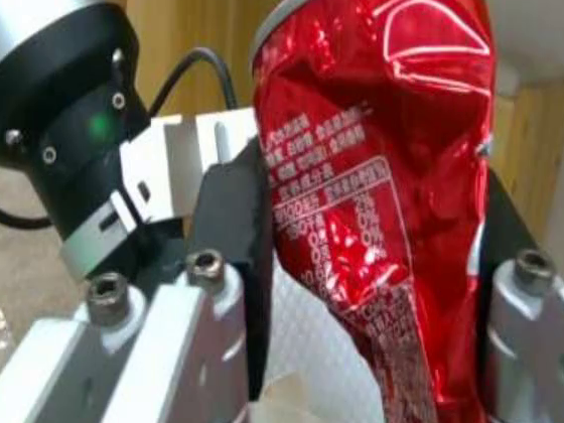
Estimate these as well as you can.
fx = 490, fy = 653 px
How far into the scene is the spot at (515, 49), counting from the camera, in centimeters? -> 86.1 cm
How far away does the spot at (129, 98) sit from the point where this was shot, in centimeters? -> 18.5 cm
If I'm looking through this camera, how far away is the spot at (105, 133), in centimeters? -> 17.6 cm
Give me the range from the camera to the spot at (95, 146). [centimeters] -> 17.4 cm
